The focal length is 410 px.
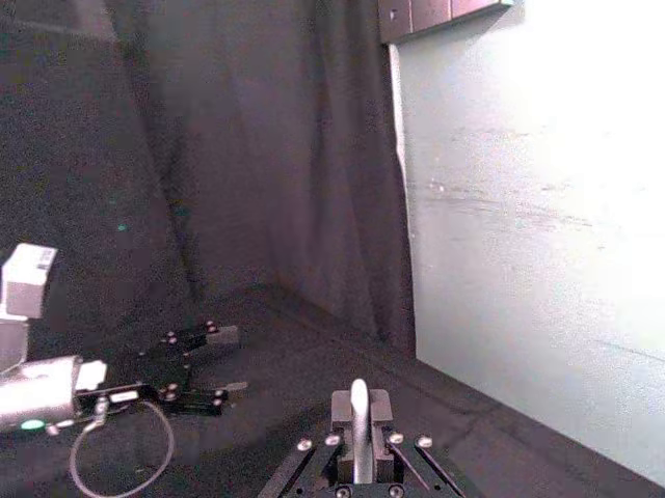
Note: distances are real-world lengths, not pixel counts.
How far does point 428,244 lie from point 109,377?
67.0 cm

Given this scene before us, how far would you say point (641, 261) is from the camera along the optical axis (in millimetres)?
574

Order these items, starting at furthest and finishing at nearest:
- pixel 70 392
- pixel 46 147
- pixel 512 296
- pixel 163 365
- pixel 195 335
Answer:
pixel 512 296 > pixel 46 147 > pixel 195 335 > pixel 163 365 > pixel 70 392

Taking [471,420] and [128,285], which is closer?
[471,420]

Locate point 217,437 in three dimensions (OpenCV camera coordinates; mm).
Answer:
(-130, 214, 463)

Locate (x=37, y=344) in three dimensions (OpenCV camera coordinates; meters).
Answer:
(-0.522, 0.169, 0.719)

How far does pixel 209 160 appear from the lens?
0.788 m

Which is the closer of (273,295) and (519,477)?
(519,477)

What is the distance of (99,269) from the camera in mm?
742

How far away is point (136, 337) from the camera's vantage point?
28.91 inches

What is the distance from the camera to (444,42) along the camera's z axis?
0.729 metres

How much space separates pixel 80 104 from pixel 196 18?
248 mm

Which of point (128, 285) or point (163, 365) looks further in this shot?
point (128, 285)

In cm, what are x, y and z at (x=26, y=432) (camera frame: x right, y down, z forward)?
(-37.5, 22.4, 49.7)

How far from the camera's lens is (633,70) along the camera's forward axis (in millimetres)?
525

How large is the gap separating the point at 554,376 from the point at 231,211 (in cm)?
68.5

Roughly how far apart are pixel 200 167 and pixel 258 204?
0.137m

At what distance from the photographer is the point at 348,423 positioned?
0.139m

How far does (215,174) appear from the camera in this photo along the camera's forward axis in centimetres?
80.1

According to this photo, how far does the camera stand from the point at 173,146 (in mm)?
754

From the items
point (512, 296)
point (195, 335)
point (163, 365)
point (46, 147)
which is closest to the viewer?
point (163, 365)

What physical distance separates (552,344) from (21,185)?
93.2 cm

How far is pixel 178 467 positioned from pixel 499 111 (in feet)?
2.260
